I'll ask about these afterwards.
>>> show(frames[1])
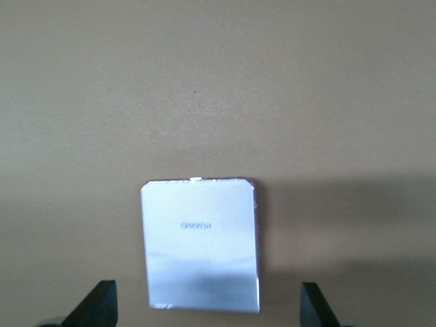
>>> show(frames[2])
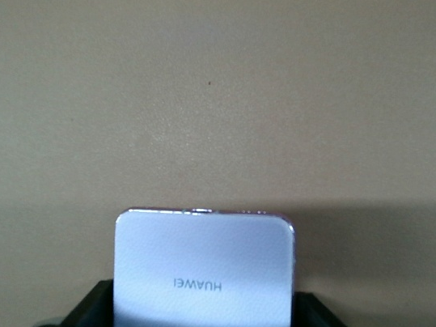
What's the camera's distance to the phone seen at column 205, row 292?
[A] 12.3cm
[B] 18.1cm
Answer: A
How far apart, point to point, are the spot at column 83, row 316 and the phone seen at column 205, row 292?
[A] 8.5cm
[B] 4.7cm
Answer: B
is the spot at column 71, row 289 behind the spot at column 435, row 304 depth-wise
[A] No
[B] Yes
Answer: B
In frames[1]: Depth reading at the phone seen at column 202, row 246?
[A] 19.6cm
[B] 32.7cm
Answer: A
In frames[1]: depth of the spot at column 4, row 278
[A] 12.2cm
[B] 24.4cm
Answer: B
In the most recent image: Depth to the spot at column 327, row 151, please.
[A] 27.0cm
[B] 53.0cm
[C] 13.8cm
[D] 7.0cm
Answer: C
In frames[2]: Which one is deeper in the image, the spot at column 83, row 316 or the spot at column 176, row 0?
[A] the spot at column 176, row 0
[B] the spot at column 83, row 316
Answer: A
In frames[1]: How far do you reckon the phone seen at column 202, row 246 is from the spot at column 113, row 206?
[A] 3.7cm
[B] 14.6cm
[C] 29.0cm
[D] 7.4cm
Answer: D
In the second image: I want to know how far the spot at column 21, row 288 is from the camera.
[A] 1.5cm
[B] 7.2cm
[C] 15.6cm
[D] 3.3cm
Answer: C
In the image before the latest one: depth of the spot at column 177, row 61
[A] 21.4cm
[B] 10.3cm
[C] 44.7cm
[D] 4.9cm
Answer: A
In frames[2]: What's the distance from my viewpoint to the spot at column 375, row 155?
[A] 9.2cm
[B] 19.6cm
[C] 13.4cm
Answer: C
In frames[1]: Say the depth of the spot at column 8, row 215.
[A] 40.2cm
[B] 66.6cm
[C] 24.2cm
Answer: C
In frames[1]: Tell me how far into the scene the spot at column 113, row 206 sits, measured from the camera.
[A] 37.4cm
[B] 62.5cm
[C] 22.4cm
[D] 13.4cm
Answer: C
